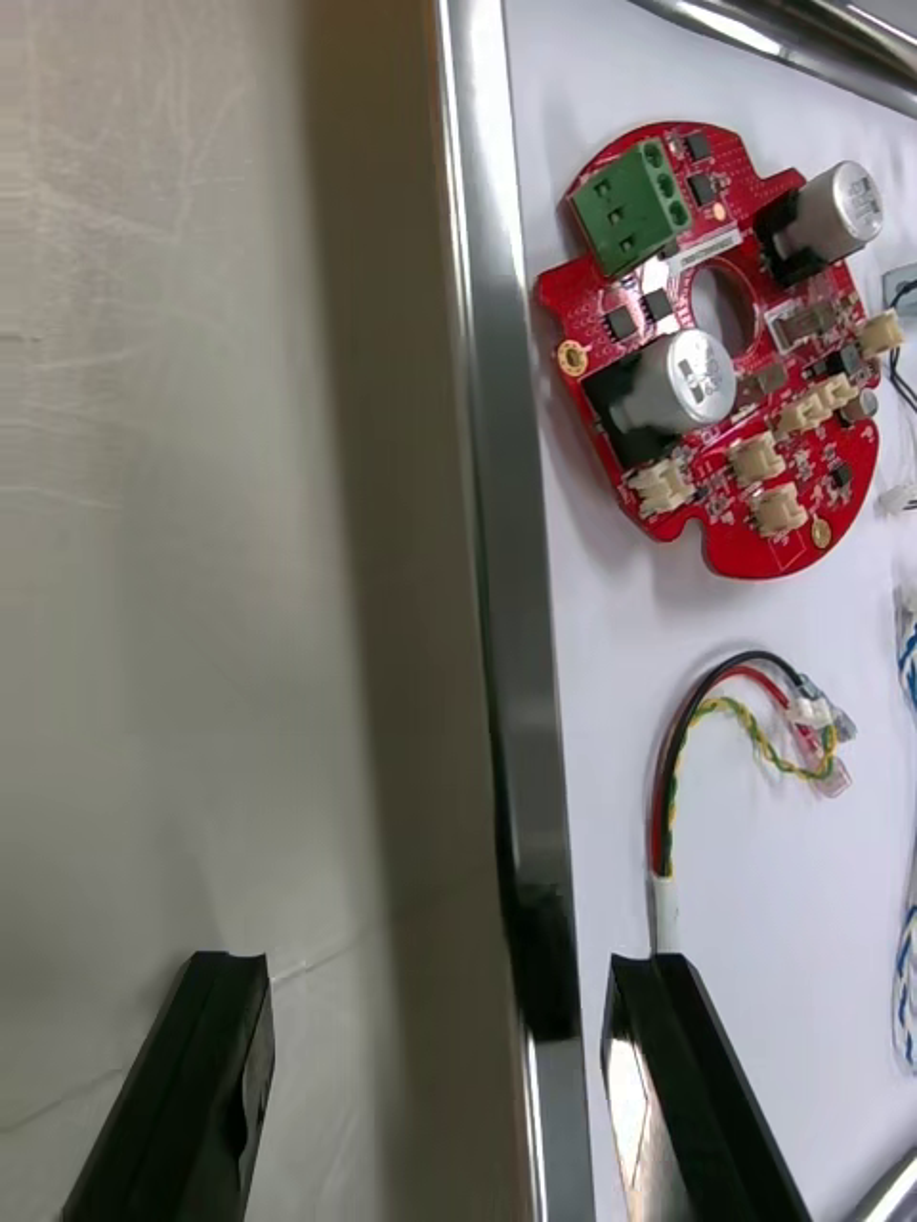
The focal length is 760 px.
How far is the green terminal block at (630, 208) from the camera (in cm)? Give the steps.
Actual size ≈ 1.7 cm
Opposite edges: (585, 231), (677, 185)
Apparent size = √((677 − 585)² + (231 − 185)²) = 103 px
Depth = focal length × actual size ÷ apparent size = 760 × 1.7 ÷ 103 = 12.5 cm
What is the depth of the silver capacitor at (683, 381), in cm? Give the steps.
Actual size ≈ 2.1 cm
Opposite edges: (614, 405), (732, 365)
Apparent size = √((732 − 614)² + (405 − 365)²) = 125 px
Depth = focal length × actual size ÷ apparent size = 760 × 2.1 ÷ 125 = 12.8 cm
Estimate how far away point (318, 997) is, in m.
0.118
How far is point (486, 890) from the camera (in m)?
0.134
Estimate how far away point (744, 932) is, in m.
0.178
